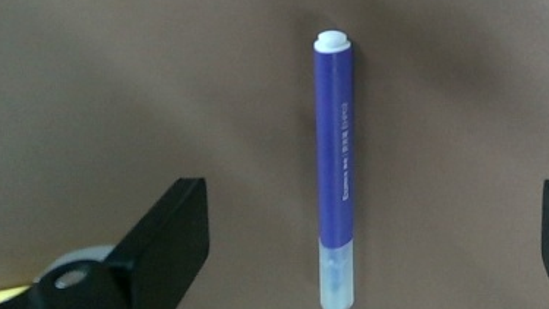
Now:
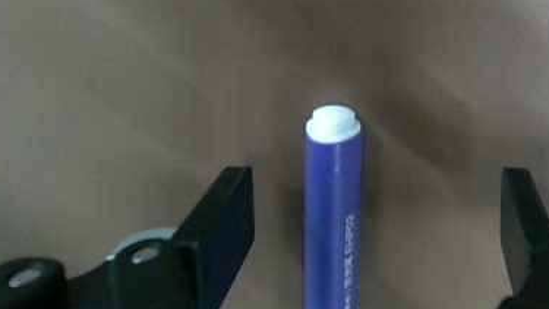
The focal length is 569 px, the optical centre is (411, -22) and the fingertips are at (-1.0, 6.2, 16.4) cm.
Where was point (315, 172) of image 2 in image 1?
[321, 73]
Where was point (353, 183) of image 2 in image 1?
[346, 81]
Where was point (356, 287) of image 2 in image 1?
[352, 156]
